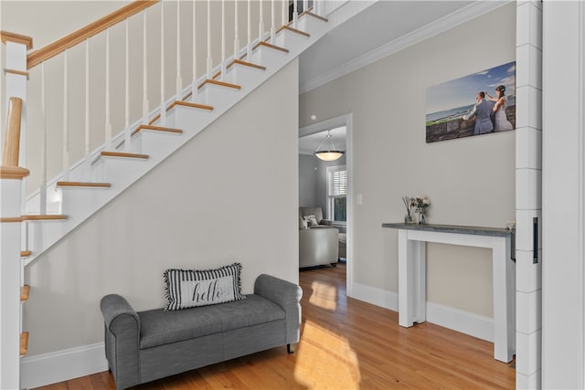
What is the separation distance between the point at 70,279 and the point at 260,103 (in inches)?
76.8

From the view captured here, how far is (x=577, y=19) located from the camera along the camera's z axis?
0.78 metres

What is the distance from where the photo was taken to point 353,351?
271 cm

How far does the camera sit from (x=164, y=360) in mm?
2141

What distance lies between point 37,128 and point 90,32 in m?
1.23

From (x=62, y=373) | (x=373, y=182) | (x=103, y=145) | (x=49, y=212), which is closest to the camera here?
(x=62, y=373)

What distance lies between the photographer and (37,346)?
7.27 ft

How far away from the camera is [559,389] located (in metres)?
0.80

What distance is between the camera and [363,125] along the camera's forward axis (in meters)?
4.11

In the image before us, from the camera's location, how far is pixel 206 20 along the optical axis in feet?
13.1

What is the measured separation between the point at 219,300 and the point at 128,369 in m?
0.78

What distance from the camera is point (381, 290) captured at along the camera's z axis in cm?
385

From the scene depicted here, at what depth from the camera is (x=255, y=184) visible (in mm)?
3117

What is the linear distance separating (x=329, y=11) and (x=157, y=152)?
215 cm

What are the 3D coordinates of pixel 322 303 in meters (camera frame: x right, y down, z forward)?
(0.33, 1.19, 3.98)

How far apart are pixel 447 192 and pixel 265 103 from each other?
5.92 ft

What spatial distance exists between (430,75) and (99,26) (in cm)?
277

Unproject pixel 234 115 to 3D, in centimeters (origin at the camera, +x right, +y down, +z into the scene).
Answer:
(-48, -66, 301)

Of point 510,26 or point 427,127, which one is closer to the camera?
point 510,26

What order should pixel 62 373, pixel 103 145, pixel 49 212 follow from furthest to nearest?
pixel 103 145 > pixel 49 212 > pixel 62 373

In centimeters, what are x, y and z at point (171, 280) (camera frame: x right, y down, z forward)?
(-86, 61, 257)

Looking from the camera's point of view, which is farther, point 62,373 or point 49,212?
point 49,212

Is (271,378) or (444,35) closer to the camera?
(271,378)
